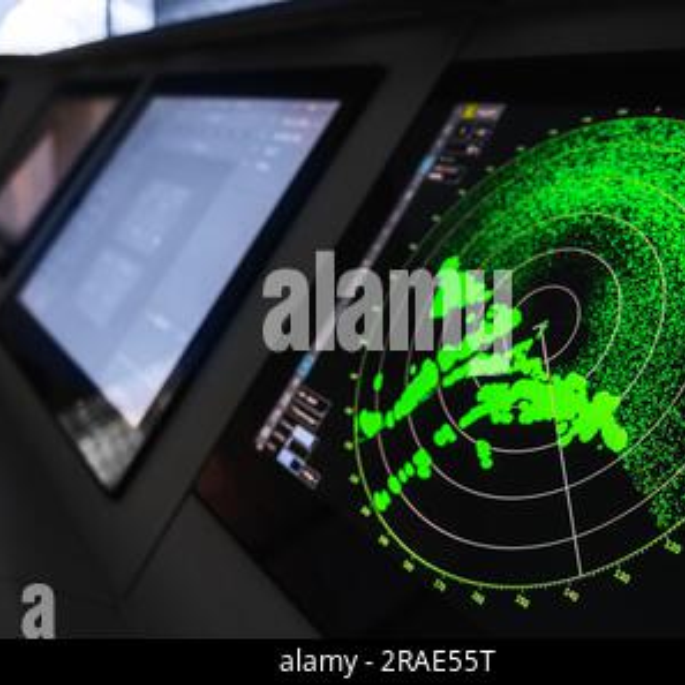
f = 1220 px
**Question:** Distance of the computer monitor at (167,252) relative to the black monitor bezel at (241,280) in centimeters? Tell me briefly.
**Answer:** 12 cm

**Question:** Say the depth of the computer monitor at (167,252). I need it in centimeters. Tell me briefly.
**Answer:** Maybe 101 cm.

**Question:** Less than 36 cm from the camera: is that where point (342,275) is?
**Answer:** Nope.

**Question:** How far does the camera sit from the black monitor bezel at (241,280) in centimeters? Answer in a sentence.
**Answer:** Its depth is about 92 cm.

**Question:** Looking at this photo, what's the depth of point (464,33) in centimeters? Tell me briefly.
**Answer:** Estimated at 87 cm.

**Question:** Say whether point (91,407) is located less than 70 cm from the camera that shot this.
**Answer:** Nope.

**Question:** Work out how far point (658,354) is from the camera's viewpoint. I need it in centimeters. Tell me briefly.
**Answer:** 66 cm or so.

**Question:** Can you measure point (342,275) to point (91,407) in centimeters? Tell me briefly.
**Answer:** Estimated: 27 cm.

